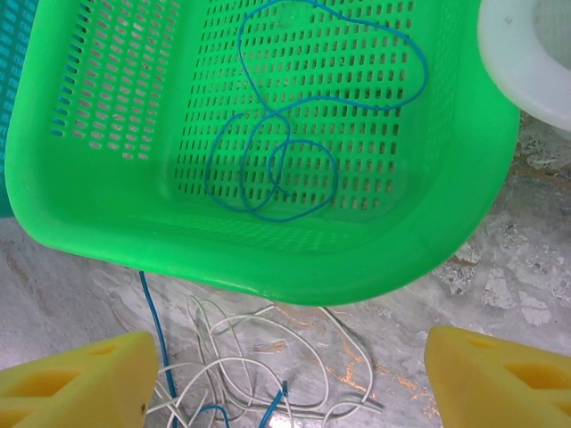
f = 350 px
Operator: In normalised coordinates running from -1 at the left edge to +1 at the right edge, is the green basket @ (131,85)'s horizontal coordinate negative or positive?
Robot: Negative.
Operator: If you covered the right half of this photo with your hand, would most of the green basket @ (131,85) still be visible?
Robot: Yes.
